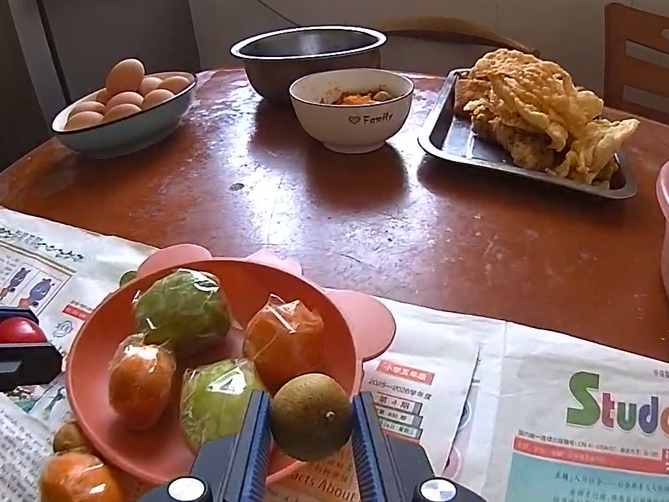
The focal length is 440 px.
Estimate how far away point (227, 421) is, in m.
0.167
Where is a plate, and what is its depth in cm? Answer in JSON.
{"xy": [85, 370], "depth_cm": 21.4}
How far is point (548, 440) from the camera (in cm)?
18.3
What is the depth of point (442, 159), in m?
0.344
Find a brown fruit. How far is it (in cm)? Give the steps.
Location: (312, 415)
Edge pixels: (311, 373), (311, 462)
Size in the image = 462 - 373 = 89 px
Real size ≈ 2.4 cm
Depth = focal length * real size / size in the image = 440 * 2.4 / 89 = 11.9 cm
